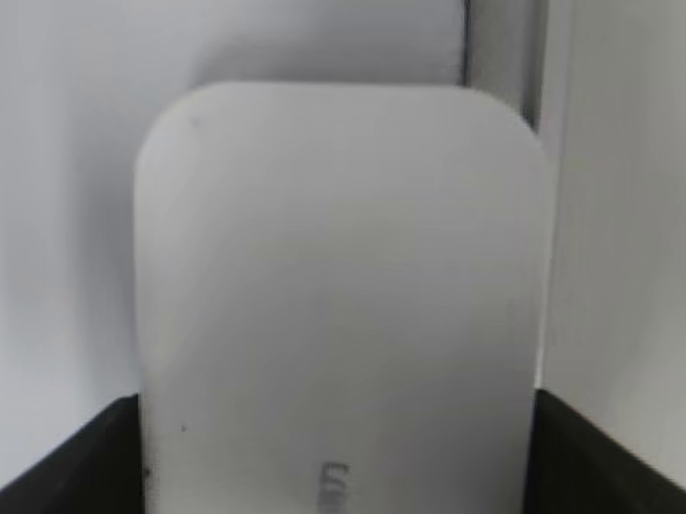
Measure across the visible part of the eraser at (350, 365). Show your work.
Physical size ≈ 6.0 cm
Endpoints: (142, 365), (536, 365)
Size in the image = 536 − 142 = 394 px
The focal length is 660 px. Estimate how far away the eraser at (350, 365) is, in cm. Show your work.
Distance from the camera = focal length × physical size ÷ size in the image = 660 × 6.0 ÷ 394 = 10.1 cm
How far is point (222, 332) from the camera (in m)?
0.102
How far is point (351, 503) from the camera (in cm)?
10.0
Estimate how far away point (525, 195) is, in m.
0.094
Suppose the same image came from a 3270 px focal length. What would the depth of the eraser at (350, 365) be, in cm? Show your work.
Distance from the camera = focal length × physical size ÷ size in the image = 3270 × 6.0 ÷ 394 = 49.8 cm
